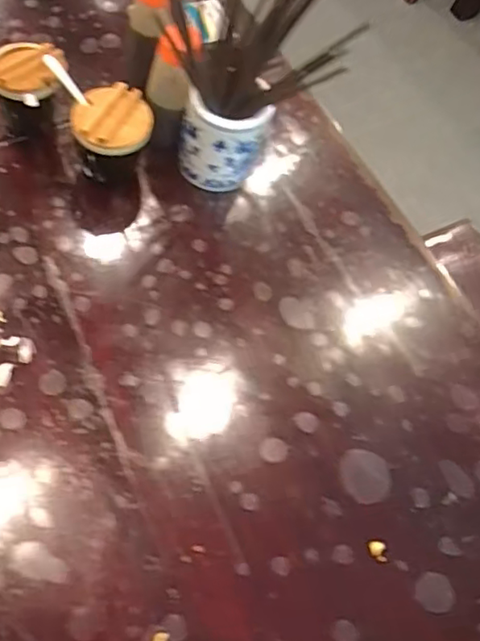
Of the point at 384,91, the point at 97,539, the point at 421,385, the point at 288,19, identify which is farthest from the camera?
the point at 384,91

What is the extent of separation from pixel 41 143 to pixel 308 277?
0.371 m

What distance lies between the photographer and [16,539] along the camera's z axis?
532 millimetres

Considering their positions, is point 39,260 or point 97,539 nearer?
point 97,539

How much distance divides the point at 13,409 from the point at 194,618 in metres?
0.253

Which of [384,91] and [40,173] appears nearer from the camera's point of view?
[40,173]

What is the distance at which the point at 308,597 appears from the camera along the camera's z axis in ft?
1.885

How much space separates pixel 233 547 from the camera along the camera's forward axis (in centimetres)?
57.6

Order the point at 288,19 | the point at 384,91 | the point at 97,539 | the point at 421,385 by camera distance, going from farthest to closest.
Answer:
the point at 384,91
the point at 421,385
the point at 288,19
the point at 97,539

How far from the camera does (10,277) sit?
625mm

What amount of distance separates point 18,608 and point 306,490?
0.287 m

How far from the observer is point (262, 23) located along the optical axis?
0.617 meters

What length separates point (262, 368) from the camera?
656 mm

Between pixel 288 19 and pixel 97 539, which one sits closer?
pixel 97 539

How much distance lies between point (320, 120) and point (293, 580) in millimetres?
563

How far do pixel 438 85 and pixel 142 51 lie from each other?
56.95 inches

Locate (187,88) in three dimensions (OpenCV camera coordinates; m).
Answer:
(-0.062, -0.270, 0.659)

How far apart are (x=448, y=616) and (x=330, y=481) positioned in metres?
0.145

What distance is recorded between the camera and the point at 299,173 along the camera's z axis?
776mm

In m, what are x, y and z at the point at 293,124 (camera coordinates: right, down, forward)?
(0.070, -0.269, 0.804)

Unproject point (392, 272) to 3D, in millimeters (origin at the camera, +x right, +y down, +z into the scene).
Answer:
(177, -61, 743)

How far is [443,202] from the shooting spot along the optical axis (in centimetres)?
184.0

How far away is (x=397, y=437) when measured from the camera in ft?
2.160
